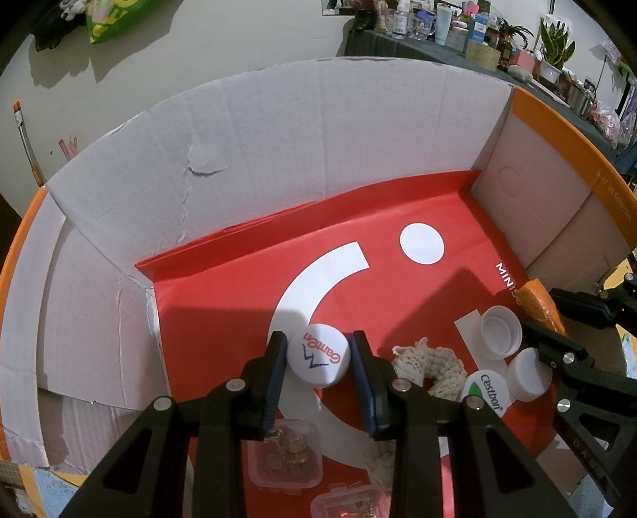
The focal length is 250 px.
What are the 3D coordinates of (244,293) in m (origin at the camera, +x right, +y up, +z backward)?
(-0.043, -0.020, -0.139)

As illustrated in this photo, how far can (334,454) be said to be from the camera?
0.09 meters

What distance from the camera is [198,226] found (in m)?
0.12

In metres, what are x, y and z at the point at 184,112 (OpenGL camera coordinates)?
(-0.052, 0.058, -0.075)

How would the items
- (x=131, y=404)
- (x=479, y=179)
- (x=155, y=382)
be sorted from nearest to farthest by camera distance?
1. (x=131, y=404)
2. (x=155, y=382)
3. (x=479, y=179)

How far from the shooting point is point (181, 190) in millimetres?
101

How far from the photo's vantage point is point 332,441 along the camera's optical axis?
0.10 metres

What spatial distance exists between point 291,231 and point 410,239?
0.255 ft

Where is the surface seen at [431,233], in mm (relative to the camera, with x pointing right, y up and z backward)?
(78, 18, -160)

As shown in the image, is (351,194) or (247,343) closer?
(247,343)

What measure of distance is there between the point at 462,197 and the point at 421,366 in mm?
144

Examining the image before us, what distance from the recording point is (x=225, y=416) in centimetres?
5.6

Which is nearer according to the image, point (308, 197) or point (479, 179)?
point (308, 197)

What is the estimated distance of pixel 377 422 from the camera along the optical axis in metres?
0.06

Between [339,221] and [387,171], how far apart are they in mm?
45

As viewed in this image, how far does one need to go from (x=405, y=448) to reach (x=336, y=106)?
12.7 cm

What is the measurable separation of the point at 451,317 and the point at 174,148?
0.17 meters

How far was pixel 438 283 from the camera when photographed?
141 millimetres

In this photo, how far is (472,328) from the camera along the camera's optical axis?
4.85 inches

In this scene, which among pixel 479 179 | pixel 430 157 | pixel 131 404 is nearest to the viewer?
pixel 131 404

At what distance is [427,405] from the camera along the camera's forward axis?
5.9 centimetres

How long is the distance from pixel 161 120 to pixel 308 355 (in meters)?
0.12

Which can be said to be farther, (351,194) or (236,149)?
(351,194)
